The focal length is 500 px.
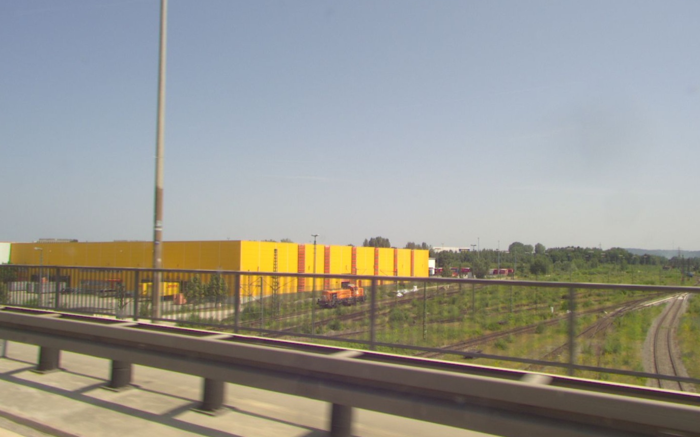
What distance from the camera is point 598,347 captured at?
192 feet

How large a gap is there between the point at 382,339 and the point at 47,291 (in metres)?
48.8

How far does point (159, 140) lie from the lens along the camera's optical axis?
953cm

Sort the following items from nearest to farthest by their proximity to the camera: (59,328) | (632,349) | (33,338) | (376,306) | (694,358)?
(59,328)
(33,338)
(376,306)
(694,358)
(632,349)

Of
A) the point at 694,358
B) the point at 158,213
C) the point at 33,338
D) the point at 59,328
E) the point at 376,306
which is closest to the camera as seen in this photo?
the point at 59,328

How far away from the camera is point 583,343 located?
199ft

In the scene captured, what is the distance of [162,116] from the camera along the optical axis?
9.62 m

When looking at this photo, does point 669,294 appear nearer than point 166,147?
Yes

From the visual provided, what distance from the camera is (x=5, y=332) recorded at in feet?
18.4

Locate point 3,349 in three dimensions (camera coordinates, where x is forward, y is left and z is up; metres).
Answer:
(6.38, 4.31, -1.57)

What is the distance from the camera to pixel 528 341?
203 ft

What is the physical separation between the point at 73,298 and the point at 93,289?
530mm

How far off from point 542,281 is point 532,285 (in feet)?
0.77

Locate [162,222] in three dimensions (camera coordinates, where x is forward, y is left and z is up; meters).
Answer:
(9.50, 3.48, -0.09)

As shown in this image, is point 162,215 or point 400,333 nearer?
point 162,215

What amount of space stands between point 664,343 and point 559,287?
70.2 metres

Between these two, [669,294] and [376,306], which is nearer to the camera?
[669,294]

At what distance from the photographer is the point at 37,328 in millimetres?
5386

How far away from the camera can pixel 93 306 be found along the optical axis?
9742mm

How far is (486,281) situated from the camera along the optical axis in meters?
5.69

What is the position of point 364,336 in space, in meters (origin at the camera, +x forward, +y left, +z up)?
(60.27, -1.76, -13.82)

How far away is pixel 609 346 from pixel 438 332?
67.7 ft

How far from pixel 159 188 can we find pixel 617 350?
185 feet
